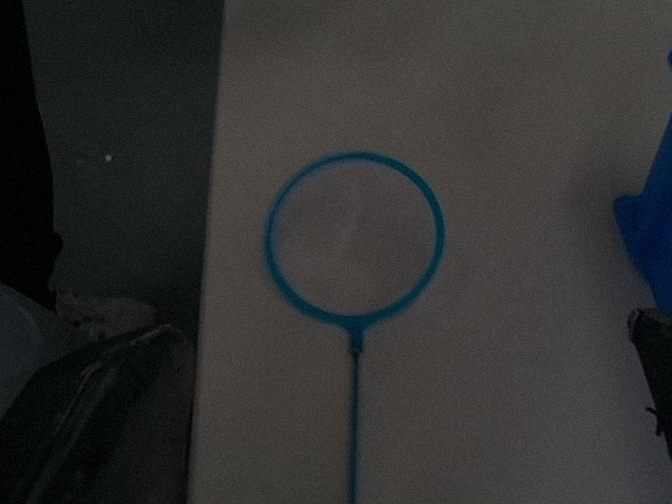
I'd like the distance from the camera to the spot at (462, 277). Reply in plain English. In this image, the depth of the spot at (462, 277) is roughly 0.272 meters.
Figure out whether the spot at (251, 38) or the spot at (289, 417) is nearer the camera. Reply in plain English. Between the spot at (251, 38) and the spot at (289, 417), the nearer to the camera turns out to be the spot at (289, 417).
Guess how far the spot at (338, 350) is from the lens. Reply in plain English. The camera sees the spot at (338, 350) at a depth of 0.247 meters.
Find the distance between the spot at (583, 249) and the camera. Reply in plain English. In this image, the depth of the spot at (583, 249) is roughly 0.281 meters.
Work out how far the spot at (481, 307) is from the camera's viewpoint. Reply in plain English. The camera sees the spot at (481, 307) at a depth of 0.261 meters.
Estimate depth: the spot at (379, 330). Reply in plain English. The depth of the spot at (379, 330) is 0.254 meters.
